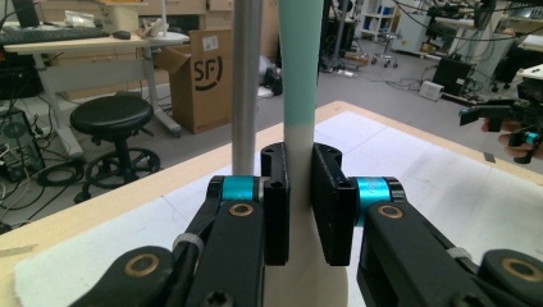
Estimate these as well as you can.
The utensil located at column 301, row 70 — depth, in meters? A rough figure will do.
0.09

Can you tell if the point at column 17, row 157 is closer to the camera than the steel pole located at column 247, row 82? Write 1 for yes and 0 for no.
0

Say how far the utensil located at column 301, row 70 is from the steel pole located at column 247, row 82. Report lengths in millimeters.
114

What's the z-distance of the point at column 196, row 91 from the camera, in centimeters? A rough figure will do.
175

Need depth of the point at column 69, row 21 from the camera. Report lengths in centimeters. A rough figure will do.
148

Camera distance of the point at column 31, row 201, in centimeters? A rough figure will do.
125

